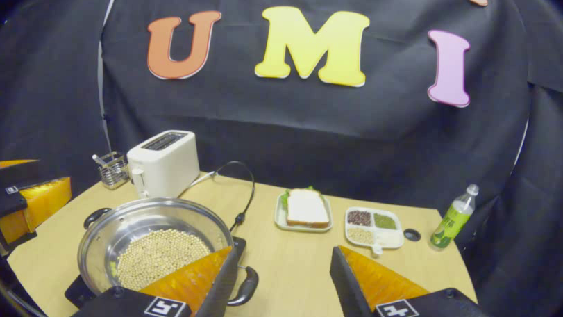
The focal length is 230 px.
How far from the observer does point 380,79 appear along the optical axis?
2.007ft

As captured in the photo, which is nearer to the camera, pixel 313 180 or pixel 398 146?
pixel 398 146

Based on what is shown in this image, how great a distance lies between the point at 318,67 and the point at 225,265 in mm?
674

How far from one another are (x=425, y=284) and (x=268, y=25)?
92.5 centimetres

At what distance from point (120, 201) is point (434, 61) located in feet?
3.54

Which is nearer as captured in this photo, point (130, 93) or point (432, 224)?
point (432, 224)

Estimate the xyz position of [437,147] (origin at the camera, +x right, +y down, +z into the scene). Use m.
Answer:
(0.548, -0.048, 0.649)

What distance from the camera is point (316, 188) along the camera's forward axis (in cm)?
78.8

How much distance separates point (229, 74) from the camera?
0.68 metres

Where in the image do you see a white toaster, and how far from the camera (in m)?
(163, 163), 0.500 m

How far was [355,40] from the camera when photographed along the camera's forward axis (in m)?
0.58

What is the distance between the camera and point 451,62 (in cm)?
51.7

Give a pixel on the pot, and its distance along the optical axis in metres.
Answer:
(144, 219), 0.341 metres

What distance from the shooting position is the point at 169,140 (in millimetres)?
601

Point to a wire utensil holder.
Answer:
(112,168)

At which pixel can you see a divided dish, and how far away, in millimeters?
(373, 227), 515 millimeters

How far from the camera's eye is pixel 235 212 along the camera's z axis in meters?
0.56

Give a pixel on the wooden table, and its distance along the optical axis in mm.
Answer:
(296, 299), 333 mm

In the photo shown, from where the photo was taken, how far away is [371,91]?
63.1 centimetres

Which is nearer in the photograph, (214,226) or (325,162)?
(214,226)

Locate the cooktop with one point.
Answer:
[78, 291]

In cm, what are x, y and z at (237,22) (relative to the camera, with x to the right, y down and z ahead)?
(-14.9, -52.0, 61.2)

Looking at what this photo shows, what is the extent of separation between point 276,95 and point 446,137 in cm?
61.1
